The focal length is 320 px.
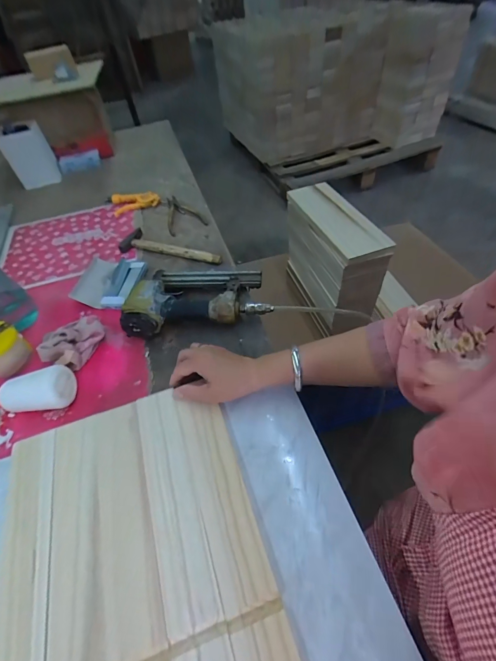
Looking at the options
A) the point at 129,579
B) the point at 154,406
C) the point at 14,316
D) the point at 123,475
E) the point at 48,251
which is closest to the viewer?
the point at 129,579

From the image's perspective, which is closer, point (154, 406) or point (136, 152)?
point (154, 406)

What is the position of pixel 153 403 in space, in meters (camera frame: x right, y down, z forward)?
(-0.136, 0.105, 0.460)

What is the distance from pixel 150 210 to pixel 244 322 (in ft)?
1.581

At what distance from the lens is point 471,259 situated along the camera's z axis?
5.397 feet

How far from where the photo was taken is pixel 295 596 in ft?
1.052

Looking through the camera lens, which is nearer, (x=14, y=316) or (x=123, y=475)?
(x=123, y=475)

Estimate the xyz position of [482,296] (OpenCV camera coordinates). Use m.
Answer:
(0.181, -0.026, 0.245)

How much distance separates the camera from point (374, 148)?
85.43 inches

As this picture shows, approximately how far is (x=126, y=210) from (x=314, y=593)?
0.885 meters

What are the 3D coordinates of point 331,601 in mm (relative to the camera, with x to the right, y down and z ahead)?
(83, 270, 317)

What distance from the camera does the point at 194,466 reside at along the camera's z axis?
15.78 inches

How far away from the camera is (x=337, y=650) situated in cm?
29.6

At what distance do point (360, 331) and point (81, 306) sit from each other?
0.542 metres

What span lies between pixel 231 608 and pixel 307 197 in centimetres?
72.0

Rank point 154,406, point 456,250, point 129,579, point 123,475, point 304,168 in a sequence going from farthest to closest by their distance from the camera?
point 304,168, point 456,250, point 154,406, point 123,475, point 129,579

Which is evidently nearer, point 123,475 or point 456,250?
point 123,475

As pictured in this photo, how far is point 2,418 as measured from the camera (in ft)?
1.636

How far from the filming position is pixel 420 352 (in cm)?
32.7

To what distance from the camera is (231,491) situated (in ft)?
1.265

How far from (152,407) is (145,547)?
0.168 metres

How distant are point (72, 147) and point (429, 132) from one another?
2.146m

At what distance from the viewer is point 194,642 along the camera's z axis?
0.990ft
